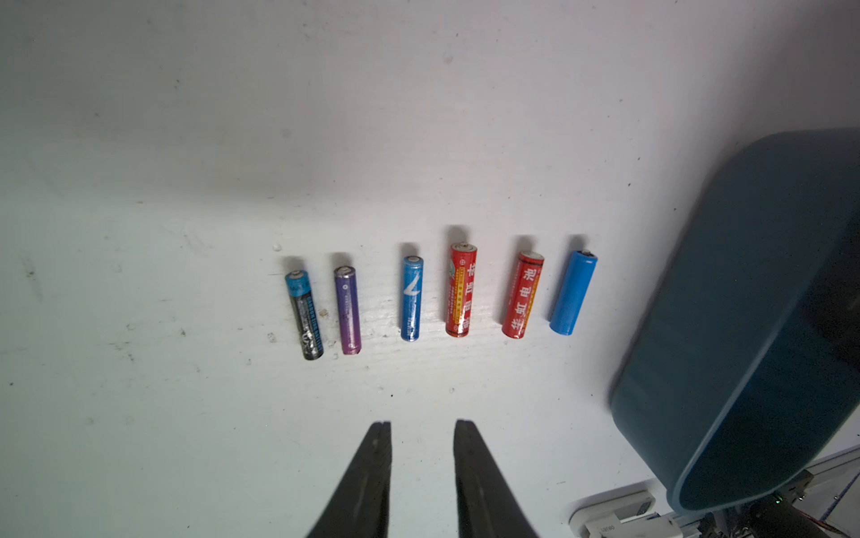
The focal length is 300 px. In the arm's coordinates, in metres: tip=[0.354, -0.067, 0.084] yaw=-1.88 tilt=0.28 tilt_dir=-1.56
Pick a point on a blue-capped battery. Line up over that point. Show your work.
Blue-capped battery: at (583, 260)
Going straight down, the gripper lands at: (390, 312)
Offset right in the image ≈ 0.110 m
Offset up in the image ≈ 0.021 m
Image right, in the arm's axes = (cos(yaw), sin(yaw)) = (cos(-1.88), sin(-1.88)) = (-0.304, -0.953)
Image up, in the arm's axes = (-sin(yaw), cos(yaw)) = (0.953, -0.304)
Move = offset right · image right + offset up · image up = 0.110 · (-0.304, -0.953) + 0.021 · (0.953, -0.304) = (-0.013, -0.111) m
Target = tip + move = (0.354, -0.067) + (-0.013, -0.111) = (0.341, -0.178) m
Length of the move = √((-0.013)² + (-0.111)²) = 0.112 m
Lined up before the move (within 0.02 m)? 0.112 ≥ 0.02, so no
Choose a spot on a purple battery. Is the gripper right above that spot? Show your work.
Purple battery: at (345, 273)
Going straight down, the gripper lands at: (390, 312)
Offset right in the image ≈ -0.021 m
Offset up in the image ≈ 0.028 m
Image right, in the arm's axes = (cos(yaw), sin(yaw)) = (cos(-1.88), sin(-1.88)) = (-0.304, -0.953)
Image up, in the arm's axes = (-sin(yaw), cos(yaw)) = (0.953, -0.304)
Move = offset right · image right + offset up · image up = -0.021 · (-0.304, -0.953) + 0.028 · (0.953, -0.304) = (0.033, 0.012) m
Target = tip + move = (0.354, -0.067) + (0.033, 0.012) = (0.387, -0.055) m
Length of the move = √(0.033² + 0.012²) = 0.035 m
Lined up (within 0.02 m)? 0.035 ≥ 0.02, so no
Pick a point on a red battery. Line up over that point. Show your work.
Red battery: at (530, 260)
Going straight down, the gripper lands at: (390, 312)
Offset right in the image ≈ 0.075 m
Offset up in the image ≈ 0.025 m
Image right, in the arm's axes = (cos(yaw), sin(yaw)) = (cos(-1.88), sin(-1.88)) = (-0.304, -0.953)
Image up, in the arm's axes = (-sin(yaw), cos(yaw)) = (0.953, -0.304)
Move = offset right · image right + offset up · image up = 0.075 · (-0.304, -0.953) + 0.025 · (0.953, -0.304) = (0.001, -0.079) m
Target = tip + move = (0.354, -0.067) + (0.001, -0.079) = (0.355, -0.146) m
Length of the move = √(0.001² + (-0.079)²) = 0.079 m
Lined up before the move (within 0.02 m)? 0.079 ≥ 0.02, so no
